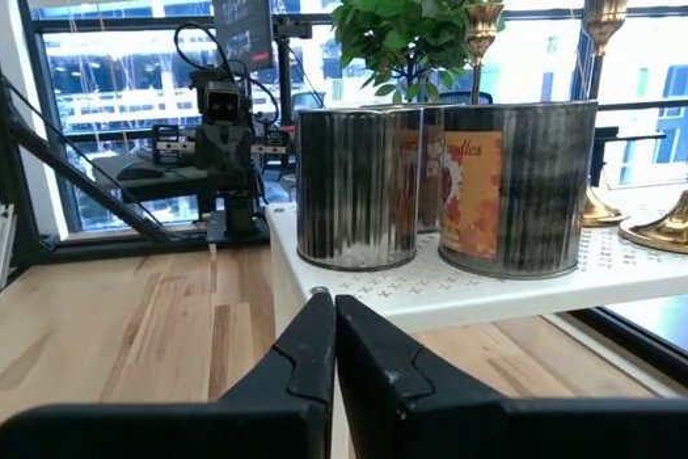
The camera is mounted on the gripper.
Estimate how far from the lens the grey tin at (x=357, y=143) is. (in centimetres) 22.0 cm
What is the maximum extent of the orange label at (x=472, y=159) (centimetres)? 6.7 cm
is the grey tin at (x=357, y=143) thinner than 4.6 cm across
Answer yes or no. no
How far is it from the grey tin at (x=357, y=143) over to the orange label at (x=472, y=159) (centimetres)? 6.1 cm
